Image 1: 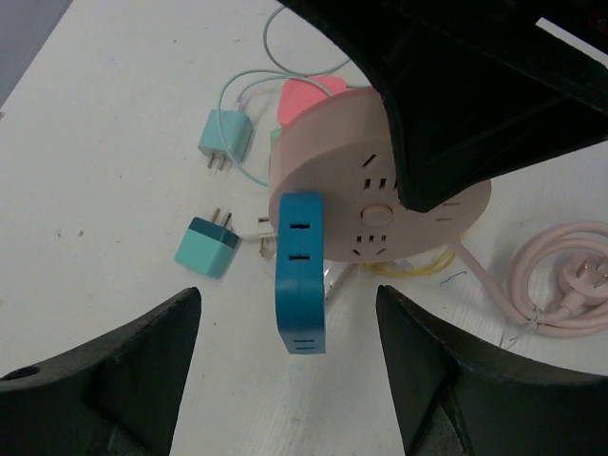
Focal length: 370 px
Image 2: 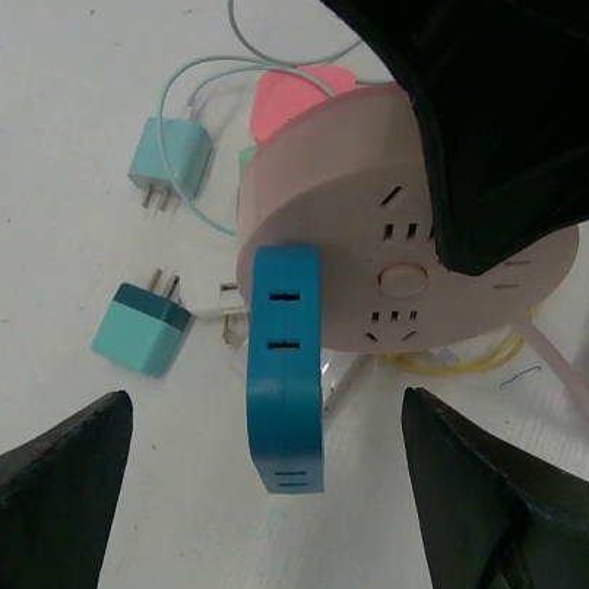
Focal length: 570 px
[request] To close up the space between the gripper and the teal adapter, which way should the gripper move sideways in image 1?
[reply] Left.
